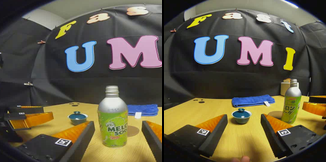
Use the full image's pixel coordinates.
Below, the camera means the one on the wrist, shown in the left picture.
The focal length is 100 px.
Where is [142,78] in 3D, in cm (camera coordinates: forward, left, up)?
(53.7, -40.0, 2.5)

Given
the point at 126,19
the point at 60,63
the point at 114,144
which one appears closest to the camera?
the point at 114,144

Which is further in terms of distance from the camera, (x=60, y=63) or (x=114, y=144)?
(x=60, y=63)

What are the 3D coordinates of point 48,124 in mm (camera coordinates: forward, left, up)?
(436, 192, -240)

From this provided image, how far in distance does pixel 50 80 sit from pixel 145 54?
963 mm

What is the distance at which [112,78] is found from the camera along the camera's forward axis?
66.3 centimetres

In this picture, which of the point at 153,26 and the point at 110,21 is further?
the point at 110,21

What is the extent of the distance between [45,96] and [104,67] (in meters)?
0.69

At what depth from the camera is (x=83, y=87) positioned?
817 mm

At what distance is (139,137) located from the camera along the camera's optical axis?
8.79 inches

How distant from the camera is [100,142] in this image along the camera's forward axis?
25.0 centimetres

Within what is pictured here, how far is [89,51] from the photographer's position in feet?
2.48

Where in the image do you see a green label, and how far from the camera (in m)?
[112, 117], 0.188 m

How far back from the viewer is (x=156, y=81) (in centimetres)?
47.9

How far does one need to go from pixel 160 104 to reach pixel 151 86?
0.567 ft

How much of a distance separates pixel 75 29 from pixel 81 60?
37.4 cm

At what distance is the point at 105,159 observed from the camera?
161mm

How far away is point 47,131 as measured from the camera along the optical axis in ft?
1.19
